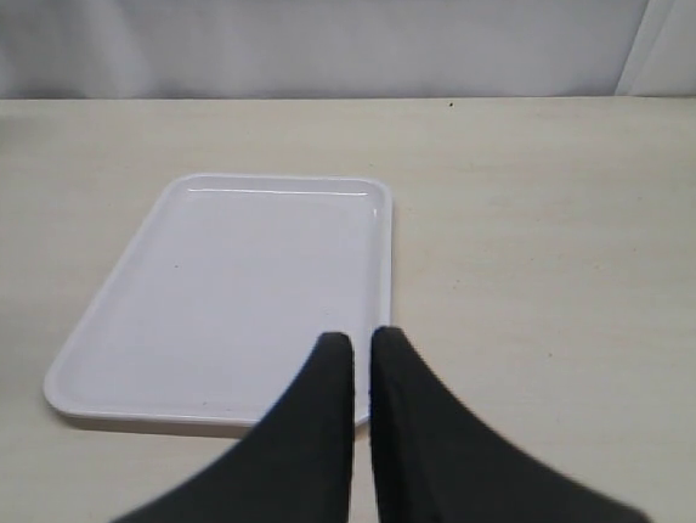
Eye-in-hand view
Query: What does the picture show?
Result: It shows an empty white tray on a light wooden tabletop, with a gripper's dark fingers in the foreground.
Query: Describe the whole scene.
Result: A shallow white tray with rounded corners lies on a pale wooden surface, with nothing on it. Two dark gripper fingers reach in from the bottom of the view, overlapping the tray's near right corner. Behind the surface is a plain light grey backdrop.
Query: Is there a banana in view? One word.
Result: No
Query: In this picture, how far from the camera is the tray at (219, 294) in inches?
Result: From where the picture was taken, the tray at (219, 294) is about 17.2 inches away.
